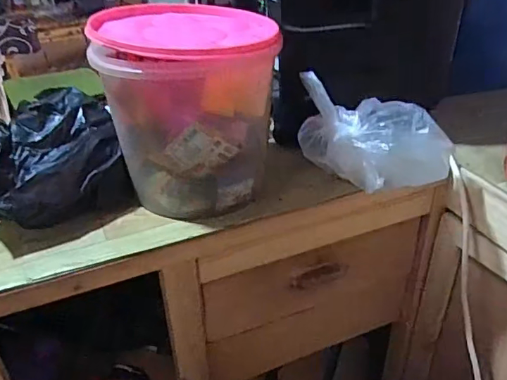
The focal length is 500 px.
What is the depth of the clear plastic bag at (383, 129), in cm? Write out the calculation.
Endpoints: (300, 127), (449, 174)
Actual size ~ 22.9 cm
Apparent size = sqrt((449 - 300)**2 + (174 - 127)**2) = 156 px
Depth = focal length * actual size / apparent size = 500 * 22.9 / 156 = 73.4 cm
